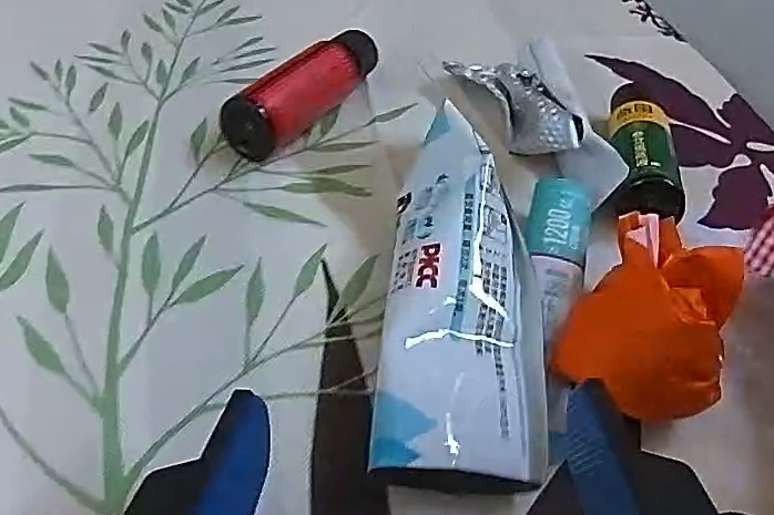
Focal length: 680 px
the spot where the red bottle at pixel (295, 95) is: what camera-relative move (left/right, up/down, forward/back) gets the green bottle at pixel (647, 155) there? -> Left by 114 millimetres / up by 20 millimetres / forward by 7 millimetres
Seen from the wrist camera, is moving the teal tube toward the red bottle at pixel (295, 95) a move to the right or to the left? -> Left
Relative to the red bottle at pixel (295, 95), which way is the white tube pouch in the photo: right or left? -> Right
Does the red bottle at pixel (295, 95) have a width larger than 47 millimetres? Write 1 for yes and 0 for no. -> 0
Which horizontal direction does the orange bag at pixel (650, 323) take toward the red bottle at pixel (295, 95) in this image, right or left? -> Left
